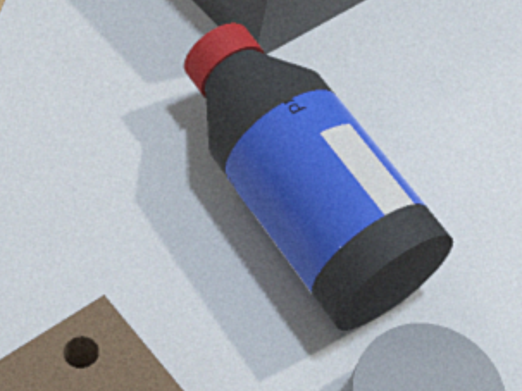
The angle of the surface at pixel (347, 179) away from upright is 80 degrees.
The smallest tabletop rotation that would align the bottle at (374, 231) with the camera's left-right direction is 57 degrees.
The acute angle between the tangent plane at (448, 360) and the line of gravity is 90 degrees.
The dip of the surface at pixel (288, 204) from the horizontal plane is 59 degrees.
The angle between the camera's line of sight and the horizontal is 55 degrees.
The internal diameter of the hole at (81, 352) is 0.011 m.
